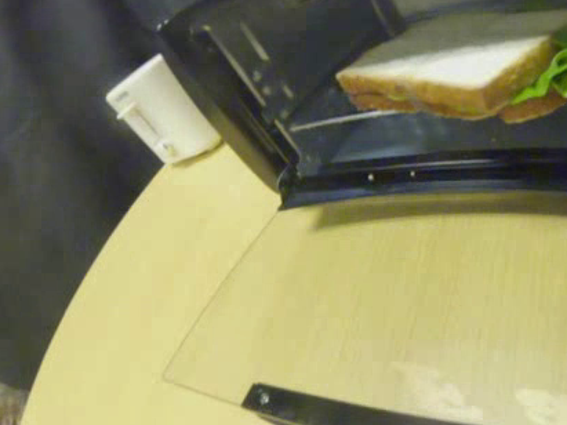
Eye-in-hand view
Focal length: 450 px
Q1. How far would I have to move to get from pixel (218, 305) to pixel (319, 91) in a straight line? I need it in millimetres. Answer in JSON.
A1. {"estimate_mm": 191}

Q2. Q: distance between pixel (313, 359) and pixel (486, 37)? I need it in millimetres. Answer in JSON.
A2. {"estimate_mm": 219}

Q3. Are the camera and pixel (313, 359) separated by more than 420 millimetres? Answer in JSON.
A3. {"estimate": false}

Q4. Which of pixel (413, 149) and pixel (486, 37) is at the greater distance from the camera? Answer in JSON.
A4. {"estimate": "pixel (413, 149)"}

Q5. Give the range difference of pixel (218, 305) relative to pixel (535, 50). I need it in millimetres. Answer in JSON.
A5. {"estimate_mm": 155}

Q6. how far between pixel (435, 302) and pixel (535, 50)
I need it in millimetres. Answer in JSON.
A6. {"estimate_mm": 157}

